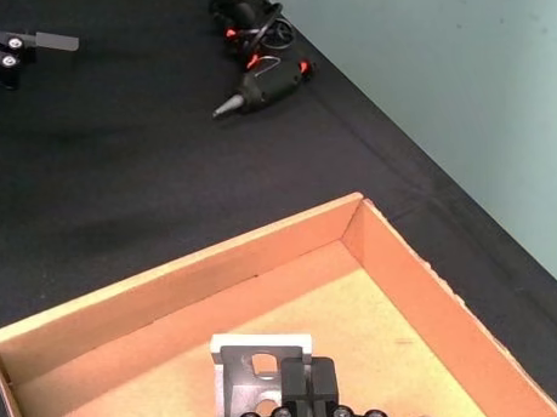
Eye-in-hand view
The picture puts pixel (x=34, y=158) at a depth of 0.287 m.
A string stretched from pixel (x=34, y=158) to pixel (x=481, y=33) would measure 0.562 m.
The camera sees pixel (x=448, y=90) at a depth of 0.680 m.
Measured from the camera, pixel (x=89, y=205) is 0.276 m away.
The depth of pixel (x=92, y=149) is 0.304 m.
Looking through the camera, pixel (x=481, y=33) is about 0.616 m away.
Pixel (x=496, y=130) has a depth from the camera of 0.636 m.
